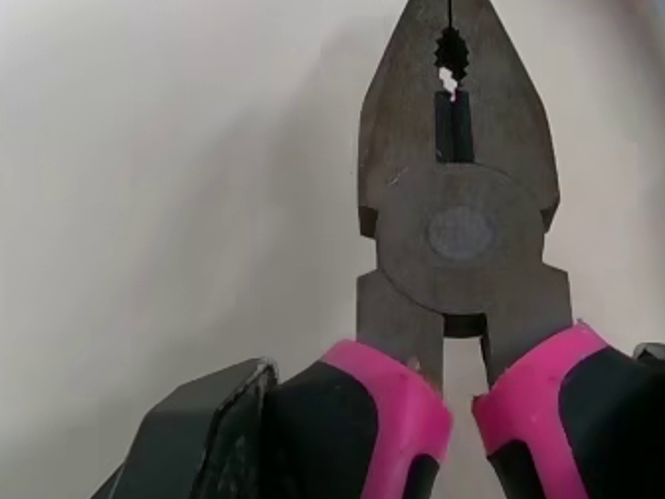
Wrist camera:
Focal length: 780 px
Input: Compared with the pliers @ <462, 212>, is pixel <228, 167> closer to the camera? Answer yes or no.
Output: No.
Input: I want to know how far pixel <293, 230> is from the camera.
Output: The camera is 5.4 in from pixel <293, 230>.
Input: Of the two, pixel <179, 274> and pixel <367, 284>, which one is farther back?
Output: The farther one is pixel <179, 274>.
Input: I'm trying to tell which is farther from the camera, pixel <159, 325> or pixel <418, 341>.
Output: Pixel <159, 325>, it's more distant.
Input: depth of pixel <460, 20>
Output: 4.9 in, roughly.
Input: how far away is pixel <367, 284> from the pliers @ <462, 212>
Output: Somewhere around 0.7 in.
